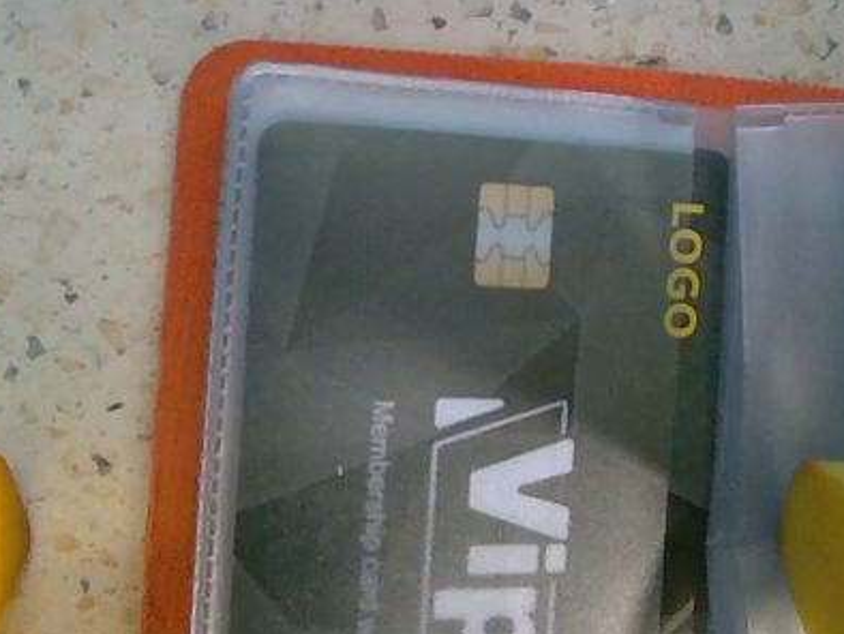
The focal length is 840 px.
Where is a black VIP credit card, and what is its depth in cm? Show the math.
Location: (472, 450)
Endpoints: (240, 416), (709, 439)
Size in pixels = √((709 − 240)² + (439 − 416)²) = 470 px
Real size ≈ 5.3 cm
Depth = focal length × real size ÷ size in pixels = 840 × 5.3 ÷ 470 = 9.5 cm
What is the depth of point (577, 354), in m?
0.093
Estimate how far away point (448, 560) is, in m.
0.092
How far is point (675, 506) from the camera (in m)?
0.095
